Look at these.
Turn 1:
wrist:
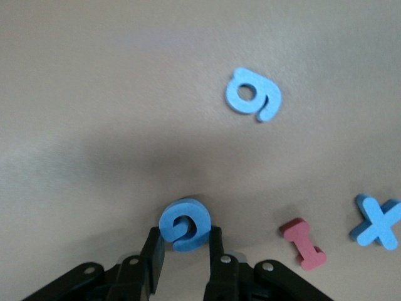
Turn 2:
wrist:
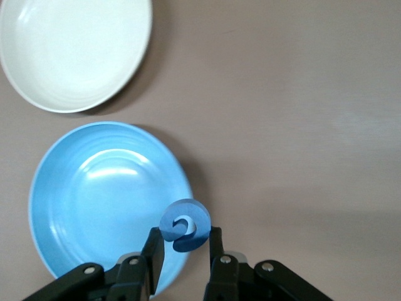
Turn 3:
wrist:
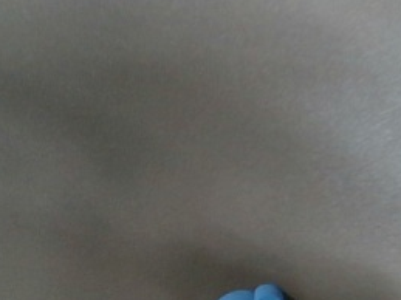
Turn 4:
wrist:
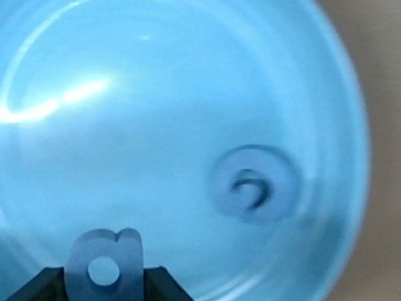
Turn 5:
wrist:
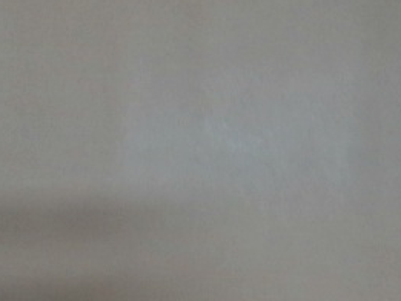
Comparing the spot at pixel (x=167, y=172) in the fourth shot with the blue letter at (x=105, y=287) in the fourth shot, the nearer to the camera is the blue letter at (x=105, y=287) in the fourth shot.
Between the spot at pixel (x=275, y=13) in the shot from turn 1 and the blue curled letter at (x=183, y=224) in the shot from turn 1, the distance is 14 centimeters.
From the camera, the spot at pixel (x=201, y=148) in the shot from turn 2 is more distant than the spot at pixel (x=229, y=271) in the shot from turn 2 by 16 centimeters.
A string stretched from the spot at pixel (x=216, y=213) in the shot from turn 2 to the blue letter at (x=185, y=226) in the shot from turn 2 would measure 12 centimeters.
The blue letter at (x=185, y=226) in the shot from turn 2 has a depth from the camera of 15 centimeters.
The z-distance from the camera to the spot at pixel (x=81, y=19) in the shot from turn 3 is 17 centimeters.
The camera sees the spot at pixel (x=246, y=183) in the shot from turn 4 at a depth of 21 centimeters.
